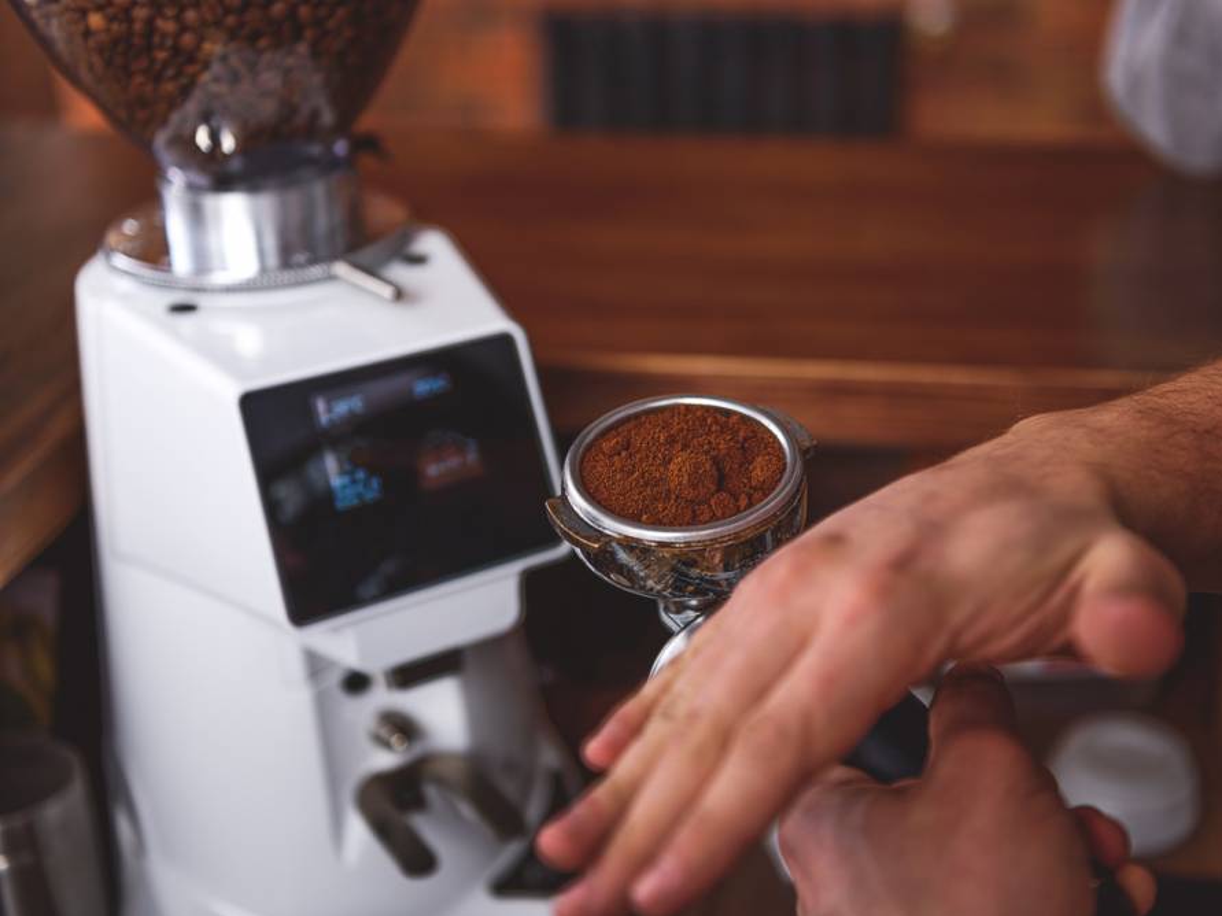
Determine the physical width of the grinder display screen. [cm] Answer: 10.7
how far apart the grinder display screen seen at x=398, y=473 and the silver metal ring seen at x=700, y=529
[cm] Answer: 26.0
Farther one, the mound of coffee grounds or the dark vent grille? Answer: dark vent grille
